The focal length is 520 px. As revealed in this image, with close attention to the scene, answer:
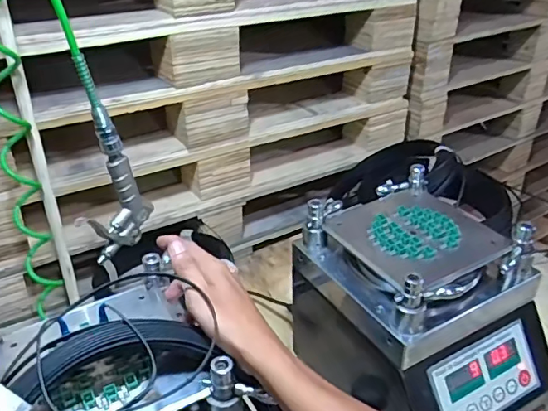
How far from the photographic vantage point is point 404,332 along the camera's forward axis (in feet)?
1.83

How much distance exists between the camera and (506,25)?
1.34 meters

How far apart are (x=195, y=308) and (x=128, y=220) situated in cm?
21.1

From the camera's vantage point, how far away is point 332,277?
2.119 feet

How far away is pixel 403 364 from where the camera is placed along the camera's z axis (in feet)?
1.82

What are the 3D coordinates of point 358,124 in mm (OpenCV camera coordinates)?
(210, -201, 1293)

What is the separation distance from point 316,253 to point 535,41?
1.12 meters

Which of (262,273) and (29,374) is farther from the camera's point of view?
(262,273)

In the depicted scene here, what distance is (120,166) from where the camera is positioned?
59.7 cm

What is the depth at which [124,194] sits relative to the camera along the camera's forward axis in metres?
0.62

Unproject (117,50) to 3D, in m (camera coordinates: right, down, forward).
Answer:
(-0.321, -0.319, 1.053)

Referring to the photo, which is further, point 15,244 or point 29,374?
point 15,244

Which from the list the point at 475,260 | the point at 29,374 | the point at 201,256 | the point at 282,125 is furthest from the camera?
the point at 282,125

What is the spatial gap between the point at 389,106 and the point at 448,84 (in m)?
0.21

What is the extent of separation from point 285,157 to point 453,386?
774 millimetres

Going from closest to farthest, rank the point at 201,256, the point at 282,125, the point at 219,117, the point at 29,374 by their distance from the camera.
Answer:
the point at 29,374 < the point at 201,256 < the point at 219,117 < the point at 282,125

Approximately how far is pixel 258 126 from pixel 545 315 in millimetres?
663

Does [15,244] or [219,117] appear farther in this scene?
[219,117]

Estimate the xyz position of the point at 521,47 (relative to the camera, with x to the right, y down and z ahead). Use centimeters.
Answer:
(68.5, -43.7, 144.3)

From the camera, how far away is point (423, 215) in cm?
66.8

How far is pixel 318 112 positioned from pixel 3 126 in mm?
637

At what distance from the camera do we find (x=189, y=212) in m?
1.05

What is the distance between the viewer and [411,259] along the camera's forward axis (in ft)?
1.97
